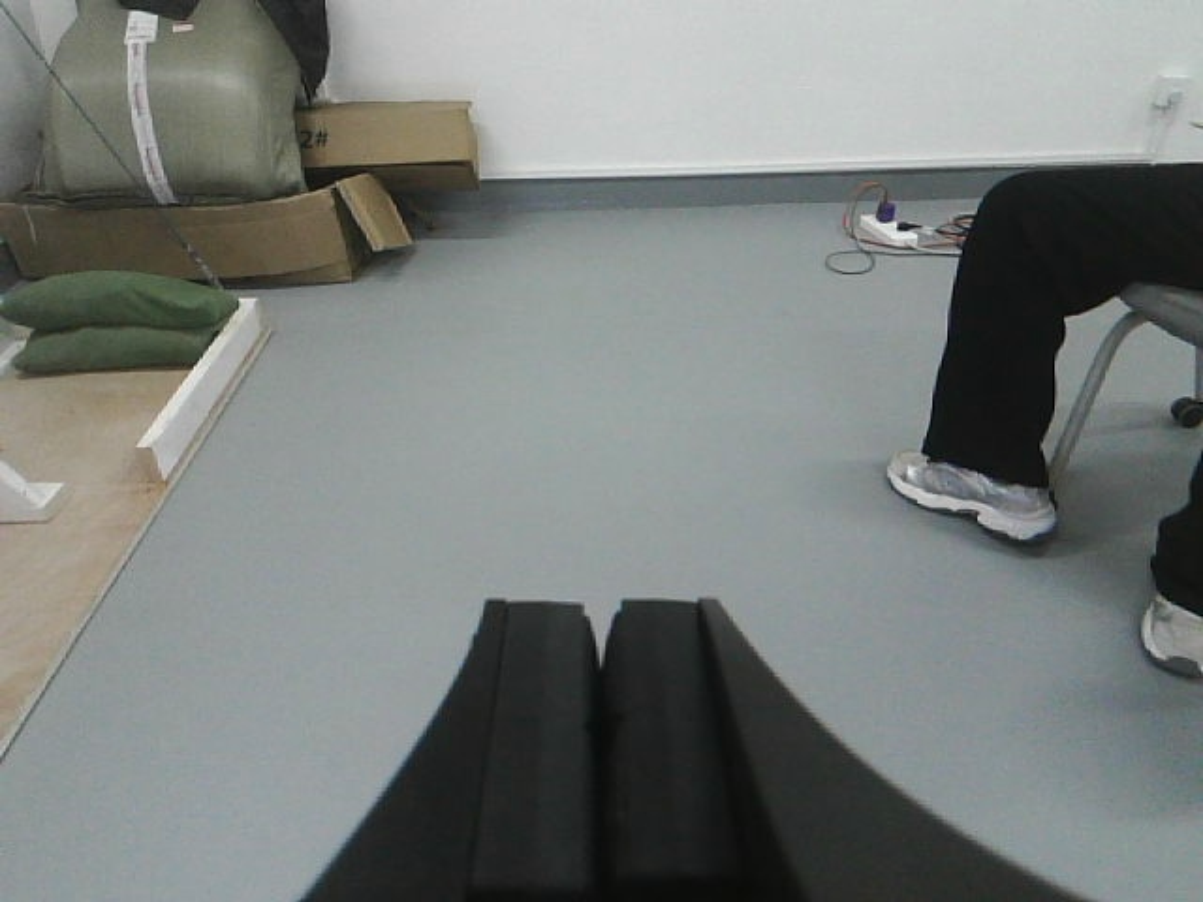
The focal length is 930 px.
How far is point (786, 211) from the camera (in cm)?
298.0
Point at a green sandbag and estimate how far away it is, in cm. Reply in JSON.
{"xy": [102, 295], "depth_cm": 204.6}
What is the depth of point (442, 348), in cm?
220.9
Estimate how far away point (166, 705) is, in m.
1.289
